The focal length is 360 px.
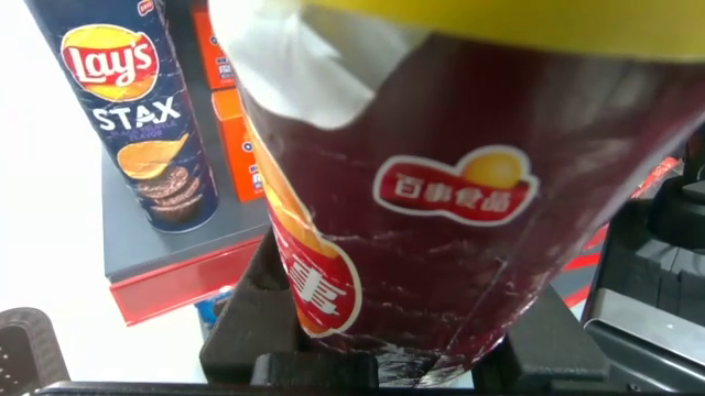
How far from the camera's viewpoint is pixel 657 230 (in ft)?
1.443

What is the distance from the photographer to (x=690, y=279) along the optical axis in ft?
1.321

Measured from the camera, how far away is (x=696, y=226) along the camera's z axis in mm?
407

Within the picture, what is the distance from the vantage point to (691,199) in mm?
401

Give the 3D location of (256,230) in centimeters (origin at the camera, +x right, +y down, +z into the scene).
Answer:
(-8.9, 2.6, 33.2)

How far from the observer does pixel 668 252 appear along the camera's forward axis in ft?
1.408

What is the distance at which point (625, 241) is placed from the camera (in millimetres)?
451

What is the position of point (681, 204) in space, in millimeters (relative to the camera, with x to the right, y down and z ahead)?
(379, 2, 408)

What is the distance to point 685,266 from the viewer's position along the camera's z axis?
0.413 metres

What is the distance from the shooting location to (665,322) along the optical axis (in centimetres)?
37.2

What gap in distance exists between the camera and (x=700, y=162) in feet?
1.260
